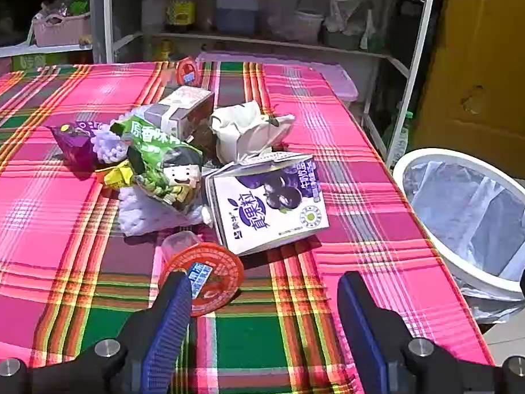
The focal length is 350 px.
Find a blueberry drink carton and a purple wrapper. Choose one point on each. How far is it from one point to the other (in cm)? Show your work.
Blueberry drink carton: at (265, 207), depth ≈ 21.4 cm
Purple wrapper: at (74, 142), depth ≈ 26.4 cm
Offset across the image ≈ 17.0 cm
Depth offset = 26.4 - 21.4 = 5.0 cm
Total distance = √(offset across the image² + depth offset²) = √(17.0² + 5.0²) = 17.7 cm
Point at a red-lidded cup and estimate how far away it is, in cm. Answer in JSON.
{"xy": [208, 276], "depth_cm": 18.3}
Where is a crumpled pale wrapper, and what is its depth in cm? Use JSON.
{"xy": [248, 127], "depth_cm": 27.1}
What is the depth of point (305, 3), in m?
1.313
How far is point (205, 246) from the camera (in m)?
0.178
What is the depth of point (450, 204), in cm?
46.1
